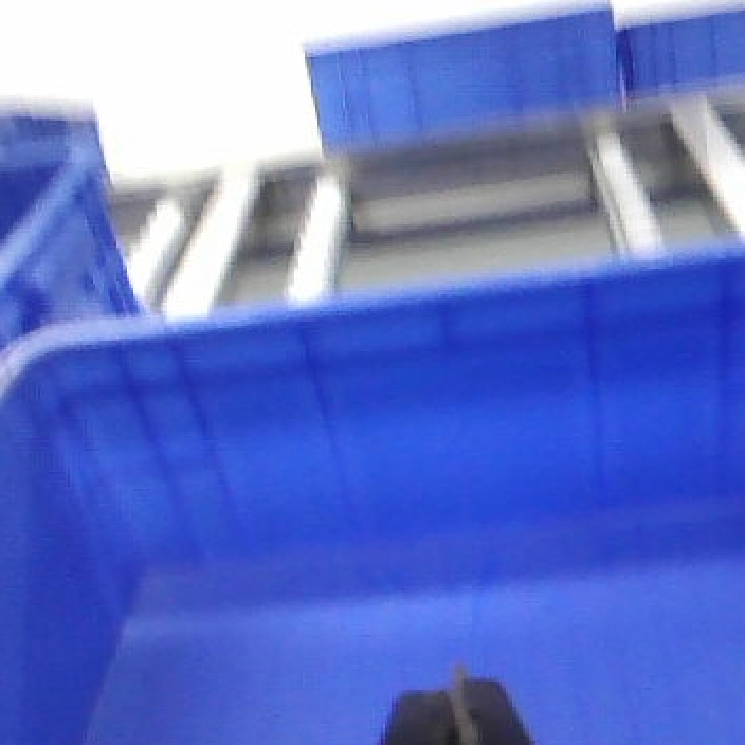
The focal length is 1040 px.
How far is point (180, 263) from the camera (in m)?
1.07
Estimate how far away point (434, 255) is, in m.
1.11
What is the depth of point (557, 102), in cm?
145.1
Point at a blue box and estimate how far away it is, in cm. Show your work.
Position in the image: (388, 92)
Edge pixels: (315, 102), (614, 57)
Size in the image = sqrt((614 - 315)^2 + (102 - 57)^2) = 302 px
Actual size ≈ 41.6 cm
Depth = focal length * actual size / size in the image = 1040 * 41.6 / 302 = 143.3 cm
